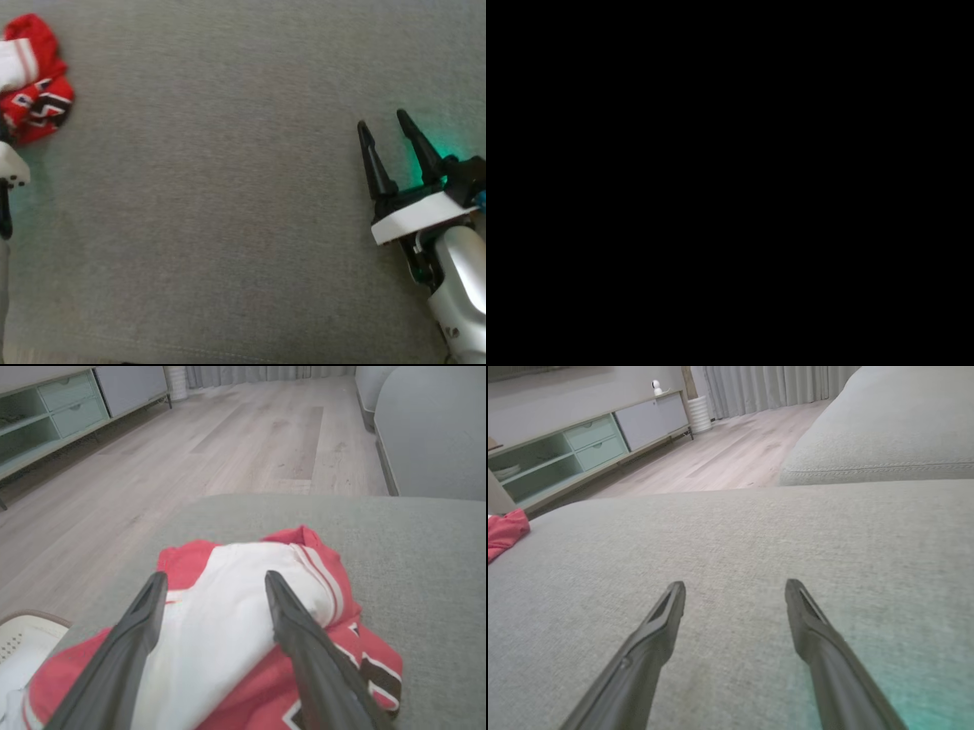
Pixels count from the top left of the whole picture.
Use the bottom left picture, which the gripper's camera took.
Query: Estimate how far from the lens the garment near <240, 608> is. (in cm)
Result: 11 cm.
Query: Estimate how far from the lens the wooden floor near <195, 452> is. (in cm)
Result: 150 cm.
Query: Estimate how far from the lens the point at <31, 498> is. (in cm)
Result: 126 cm.
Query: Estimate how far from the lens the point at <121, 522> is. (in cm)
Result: 99 cm.
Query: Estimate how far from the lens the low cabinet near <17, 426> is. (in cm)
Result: 119 cm.
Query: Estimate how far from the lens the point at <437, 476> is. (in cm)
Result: 55 cm.
